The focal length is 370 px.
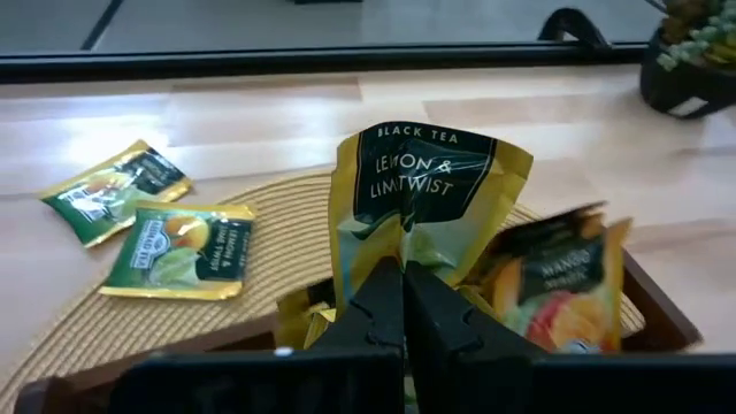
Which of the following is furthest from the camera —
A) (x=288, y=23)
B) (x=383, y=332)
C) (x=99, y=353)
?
(x=288, y=23)

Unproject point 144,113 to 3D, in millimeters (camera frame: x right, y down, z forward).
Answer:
(-192, -82, 312)

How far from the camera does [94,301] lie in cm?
20.6

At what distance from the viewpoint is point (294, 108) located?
0.331m

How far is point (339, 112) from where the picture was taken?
33.2 cm

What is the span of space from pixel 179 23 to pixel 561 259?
2519 millimetres

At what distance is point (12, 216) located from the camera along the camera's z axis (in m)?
0.238

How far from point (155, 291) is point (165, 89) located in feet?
0.691

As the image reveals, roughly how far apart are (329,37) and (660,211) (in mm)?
2172

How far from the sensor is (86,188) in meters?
0.255

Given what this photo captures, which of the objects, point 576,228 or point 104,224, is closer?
point 576,228

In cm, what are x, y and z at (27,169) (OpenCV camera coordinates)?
(-24.6, -2.9, 26.3)

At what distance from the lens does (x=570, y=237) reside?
156 millimetres

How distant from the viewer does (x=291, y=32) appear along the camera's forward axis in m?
2.139

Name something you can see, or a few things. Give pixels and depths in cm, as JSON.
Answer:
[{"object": "orange mango sachet", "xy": [556, 286], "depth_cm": 14.7}, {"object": "yellow-green tea sachet", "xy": [428, 197], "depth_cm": 10.0}, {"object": "dark label", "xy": [416, 175], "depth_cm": 9.9}]

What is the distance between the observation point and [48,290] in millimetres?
210

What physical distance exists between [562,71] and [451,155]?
384 millimetres

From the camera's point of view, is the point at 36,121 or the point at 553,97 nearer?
the point at 36,121
